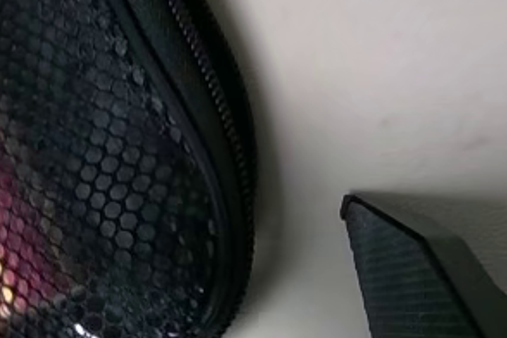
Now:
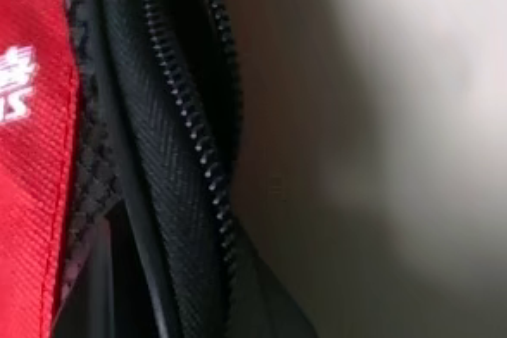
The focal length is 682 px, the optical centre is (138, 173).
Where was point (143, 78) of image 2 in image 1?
moved
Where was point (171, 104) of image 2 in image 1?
moved
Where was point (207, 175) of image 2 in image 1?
moved
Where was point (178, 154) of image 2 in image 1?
moved
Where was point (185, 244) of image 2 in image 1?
moved
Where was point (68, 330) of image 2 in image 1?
on the gripper
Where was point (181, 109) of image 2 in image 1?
moved
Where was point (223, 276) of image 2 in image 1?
on the gripper
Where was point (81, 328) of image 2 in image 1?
on the gripper
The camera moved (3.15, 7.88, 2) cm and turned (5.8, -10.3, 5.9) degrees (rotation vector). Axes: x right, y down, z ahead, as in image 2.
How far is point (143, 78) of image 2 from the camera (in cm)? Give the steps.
Match in image 1: it moved, so can't triangulate
Depth ≈ 9.4 cm
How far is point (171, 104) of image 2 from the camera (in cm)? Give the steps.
Match in image 1: it moved, so can't triangulate
Depth ≈ 9.4 cm
